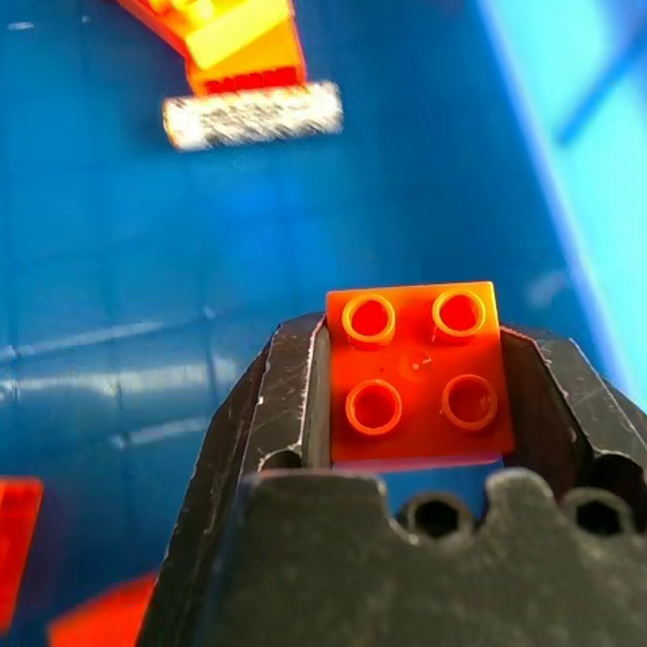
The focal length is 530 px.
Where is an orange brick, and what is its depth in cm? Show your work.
Location: (419, 371)
Opposite edges: (411, 286), (422, 467)
Size in the image = √((422 - 411)² + (467 - 286)²) = 181 px
Actual size ≈ 3.2 cm
Distance = focal length × actual size / size in the image = 530 × 3.2 / 181 = 9.4 cm
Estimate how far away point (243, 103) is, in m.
0.141
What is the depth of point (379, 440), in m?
0.091
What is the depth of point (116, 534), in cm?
11.8
